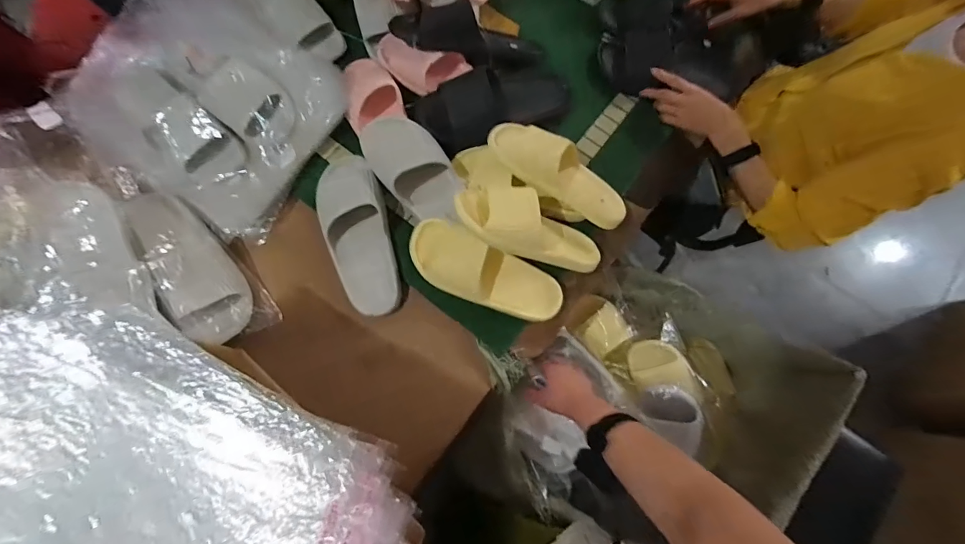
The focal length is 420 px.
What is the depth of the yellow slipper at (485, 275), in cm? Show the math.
Edge pixels: (410, 236), (558, 311)
Physical span across the line of sight: about 25.9 cm
Span in pixels = sqrt((558 - 410)^2 + (311 - 236)^2) = 166 px
Depth = focal length * physical span / span in pixels = 420 * 25.9 / 166 = 65.5 cm
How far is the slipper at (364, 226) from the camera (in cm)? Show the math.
Edge pixels: (340, 158), (380, 316)
Physical span across the line of sight: about 26.8 cm
Span in pixels = sqrt((380 - 340)^2 + (316 - 158)^2) = 163 px
Depth = focal length * physical span / span in pixels = 420 * 26.8 / 163 = 69.1 cm
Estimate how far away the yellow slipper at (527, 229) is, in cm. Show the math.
Edge pixels: (454, 205), (596, 246)
Physical span across the line of sight: about 23.6 cm
Span in pixels = sqrt((596 - 454)^2 + (246 - 205)^2) = 148 px
Depth = focal length * physical span / span in pixels = 420 * 23.6 / 148 = 67.0 cm
